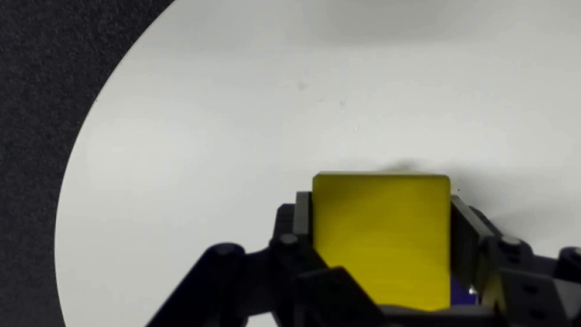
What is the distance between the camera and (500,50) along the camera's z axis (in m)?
0.30

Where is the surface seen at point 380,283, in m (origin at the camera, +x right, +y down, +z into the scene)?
(0.034, 0.045, 0.151)

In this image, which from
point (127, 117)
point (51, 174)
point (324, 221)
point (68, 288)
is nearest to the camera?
point (324, 221)

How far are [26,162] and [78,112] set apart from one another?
1.166ft

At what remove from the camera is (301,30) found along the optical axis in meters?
0.33

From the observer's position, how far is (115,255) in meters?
0.50

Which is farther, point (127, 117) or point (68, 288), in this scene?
point (68, 288)

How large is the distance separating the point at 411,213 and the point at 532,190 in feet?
0.79

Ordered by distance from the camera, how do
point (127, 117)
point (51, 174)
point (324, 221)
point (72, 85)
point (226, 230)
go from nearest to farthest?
point (324, 221)
point (127, 117)
point (226, 230)
point (72, 85)
point (51, 174)

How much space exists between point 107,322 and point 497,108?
0.56 metres

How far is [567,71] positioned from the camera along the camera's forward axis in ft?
0.95

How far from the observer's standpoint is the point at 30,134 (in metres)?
1.43

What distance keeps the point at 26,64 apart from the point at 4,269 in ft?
3.37

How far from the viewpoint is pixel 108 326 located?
1.876 feet

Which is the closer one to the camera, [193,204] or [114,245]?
[193,204]

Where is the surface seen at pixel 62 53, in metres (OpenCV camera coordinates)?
(-0.707, -0.343, 1.259)

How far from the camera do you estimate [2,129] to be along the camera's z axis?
4.772 feet

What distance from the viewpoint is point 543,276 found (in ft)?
0.32

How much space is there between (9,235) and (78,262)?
148.7 centimetres

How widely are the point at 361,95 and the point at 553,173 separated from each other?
0.17 meters

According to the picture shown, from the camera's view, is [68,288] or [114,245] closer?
[114,245]

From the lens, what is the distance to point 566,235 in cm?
34.2

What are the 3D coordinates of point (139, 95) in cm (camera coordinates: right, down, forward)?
(-14.8, -6.7, 39.7)
